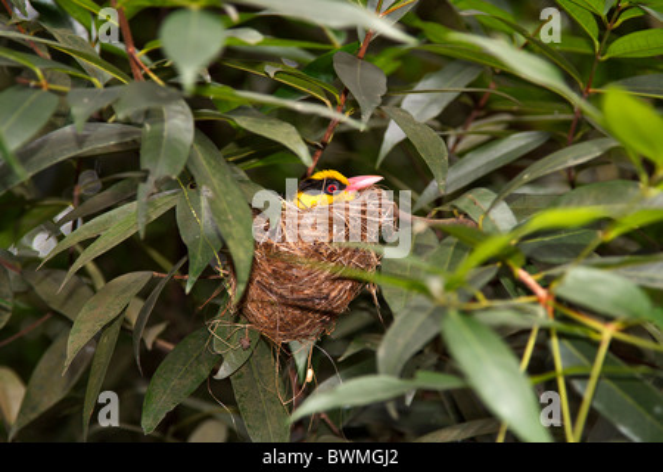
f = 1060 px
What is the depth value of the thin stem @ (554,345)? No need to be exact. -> It's roughly 22 inches from the lens.
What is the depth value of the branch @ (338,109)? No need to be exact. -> It's roughly 30 inches from the lens.
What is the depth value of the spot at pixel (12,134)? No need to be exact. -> It's roughly 22 inches from the lens.
